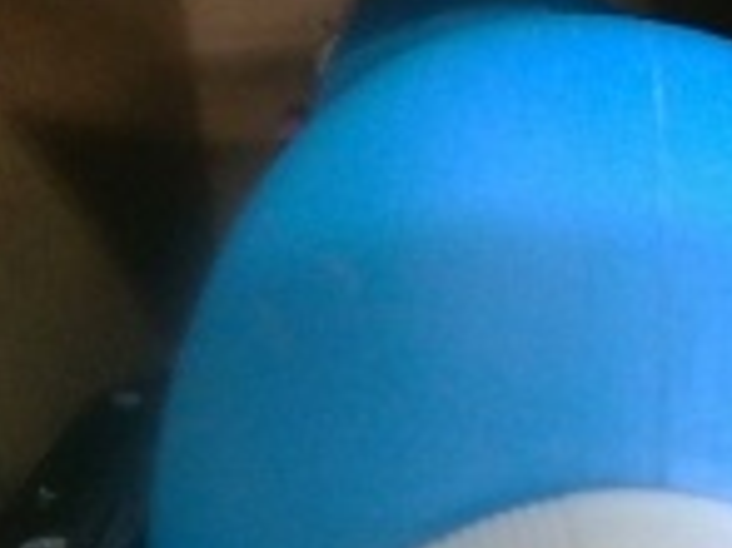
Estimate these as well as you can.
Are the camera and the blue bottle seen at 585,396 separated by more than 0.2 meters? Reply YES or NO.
NO
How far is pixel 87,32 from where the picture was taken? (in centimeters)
13.5 centimeters
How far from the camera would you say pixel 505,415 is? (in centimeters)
6.4 centimeters
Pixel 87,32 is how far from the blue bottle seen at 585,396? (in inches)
3.7 inches
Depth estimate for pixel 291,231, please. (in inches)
2.6 inches
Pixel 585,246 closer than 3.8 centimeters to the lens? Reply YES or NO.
NO
